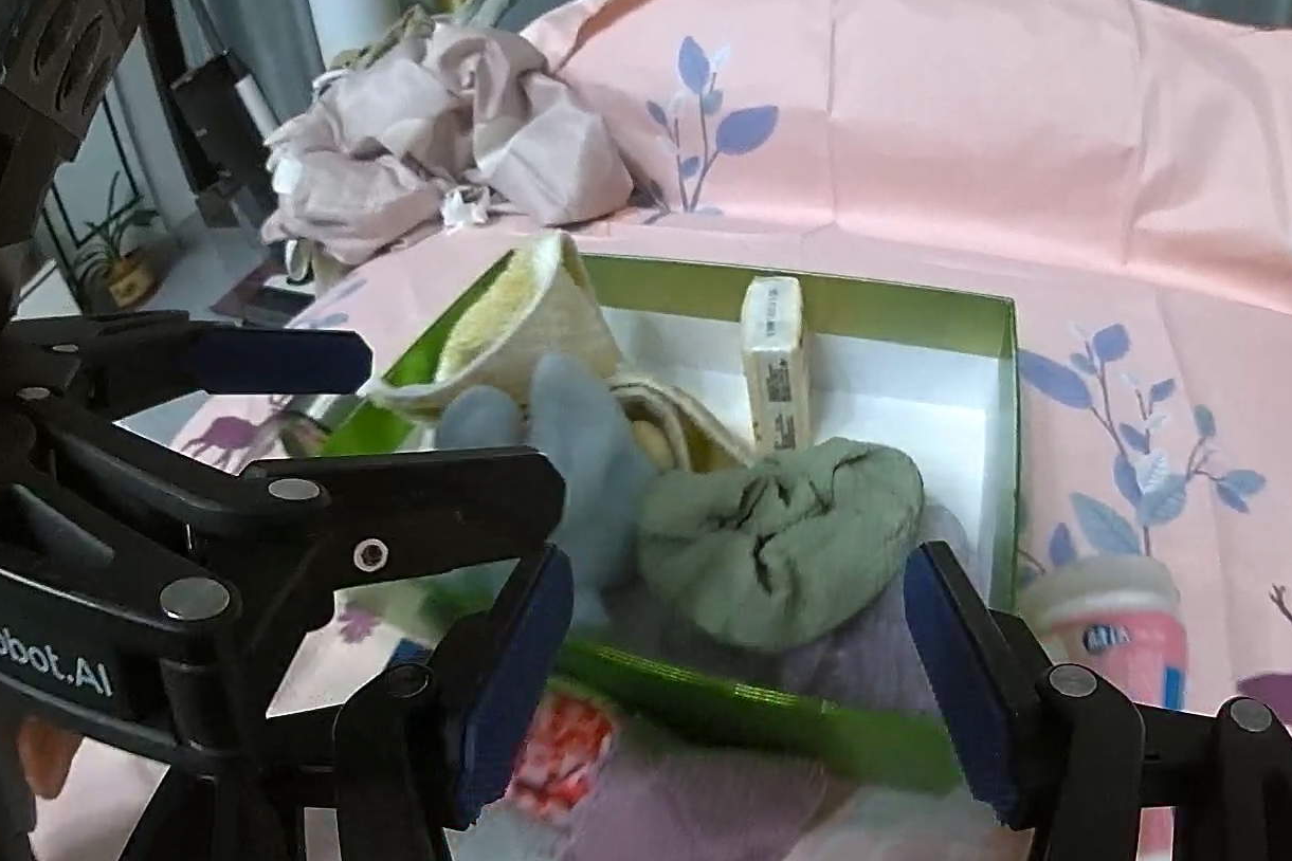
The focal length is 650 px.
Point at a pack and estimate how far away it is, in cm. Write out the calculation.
Pixel: (775, 359)
Edges: (743, 367), (807, 362)
Size in pixels = sqrt((807 - 743)**2 + (367 - 362)**2) = 64 px
Actual size ~ 2.6 cm
Distance from the camera = focal length * actual size / size in pixels = 650 * 2.6 / 64 = 26.4 cm
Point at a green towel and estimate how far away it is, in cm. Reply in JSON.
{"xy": [780, 538], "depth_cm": 20.4}
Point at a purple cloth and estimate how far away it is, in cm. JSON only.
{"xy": [685, 856], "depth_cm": 14.8}
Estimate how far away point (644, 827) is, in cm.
14.9
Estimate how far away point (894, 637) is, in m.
0.197
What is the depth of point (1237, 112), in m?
0.361
